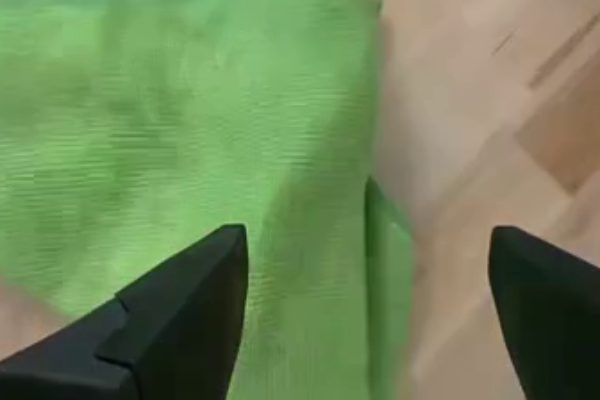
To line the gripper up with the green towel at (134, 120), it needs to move 3.1 inches left.
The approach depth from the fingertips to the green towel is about 4.2 inches.
